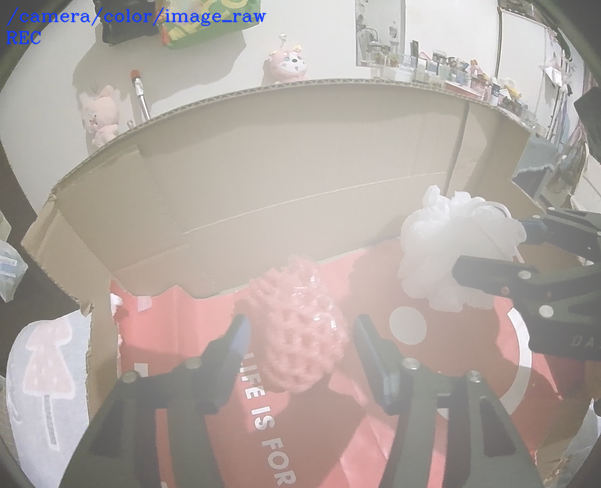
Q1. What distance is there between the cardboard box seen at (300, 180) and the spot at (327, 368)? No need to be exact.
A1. 10 cm

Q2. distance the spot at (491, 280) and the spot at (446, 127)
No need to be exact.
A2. 11 cm

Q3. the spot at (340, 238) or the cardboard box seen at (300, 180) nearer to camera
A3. the cardboard box seen at (300, 180)

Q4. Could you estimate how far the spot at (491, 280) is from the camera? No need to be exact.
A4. 9 cm

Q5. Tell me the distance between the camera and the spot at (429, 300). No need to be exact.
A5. 14 cm

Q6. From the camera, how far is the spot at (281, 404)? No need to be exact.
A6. 12 cm

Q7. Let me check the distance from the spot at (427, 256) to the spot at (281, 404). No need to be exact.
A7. 13 cm

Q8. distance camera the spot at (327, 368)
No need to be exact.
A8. 10 cm

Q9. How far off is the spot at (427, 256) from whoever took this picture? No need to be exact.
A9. 13 cm

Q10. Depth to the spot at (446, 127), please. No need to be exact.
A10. 12 cm

